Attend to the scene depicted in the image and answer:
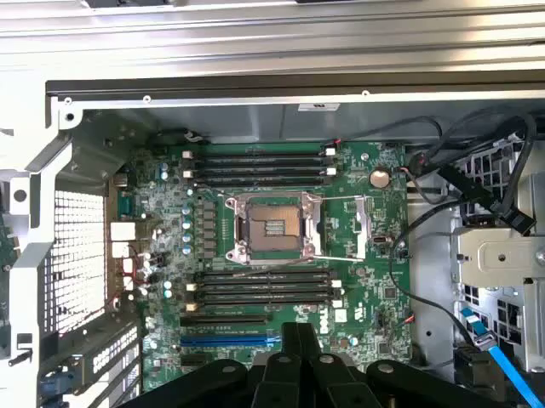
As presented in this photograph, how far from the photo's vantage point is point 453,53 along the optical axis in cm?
37.7

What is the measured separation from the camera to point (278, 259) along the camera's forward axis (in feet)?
1.163

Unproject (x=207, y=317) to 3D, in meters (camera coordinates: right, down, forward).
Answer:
(-0.067, 0.115, 0.350)

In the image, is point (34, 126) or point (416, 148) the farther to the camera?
point (416, 148)

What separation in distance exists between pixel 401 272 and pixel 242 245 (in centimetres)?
17.1

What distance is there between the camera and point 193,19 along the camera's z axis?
386 millimetres

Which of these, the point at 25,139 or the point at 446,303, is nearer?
the point at 25,139

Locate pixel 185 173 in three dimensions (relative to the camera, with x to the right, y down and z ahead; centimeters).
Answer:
(-8.8, -3.5, 34.0)

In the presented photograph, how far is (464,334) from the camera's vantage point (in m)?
0.339

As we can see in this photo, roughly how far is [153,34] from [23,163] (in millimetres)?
245

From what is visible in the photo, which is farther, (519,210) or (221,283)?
(221,283)

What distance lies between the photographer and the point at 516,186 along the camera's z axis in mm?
269

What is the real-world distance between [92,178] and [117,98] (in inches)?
4.00

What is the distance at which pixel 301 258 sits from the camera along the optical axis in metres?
0.353

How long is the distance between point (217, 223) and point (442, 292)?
255mm

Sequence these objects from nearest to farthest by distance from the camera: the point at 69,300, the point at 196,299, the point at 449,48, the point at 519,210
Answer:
the point at 69,300, the point at 519,210, the point at 196,299, the point at 449,48

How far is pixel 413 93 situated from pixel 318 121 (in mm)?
94

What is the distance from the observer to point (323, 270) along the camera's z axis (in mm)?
353

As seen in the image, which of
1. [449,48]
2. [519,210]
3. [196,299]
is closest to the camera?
[519,210]

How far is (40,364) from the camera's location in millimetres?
205

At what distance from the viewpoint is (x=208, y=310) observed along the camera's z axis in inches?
13.92

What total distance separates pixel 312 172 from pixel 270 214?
2.49 inches

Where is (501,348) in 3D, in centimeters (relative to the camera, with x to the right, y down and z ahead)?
(20.9, 12.8, 30.0)
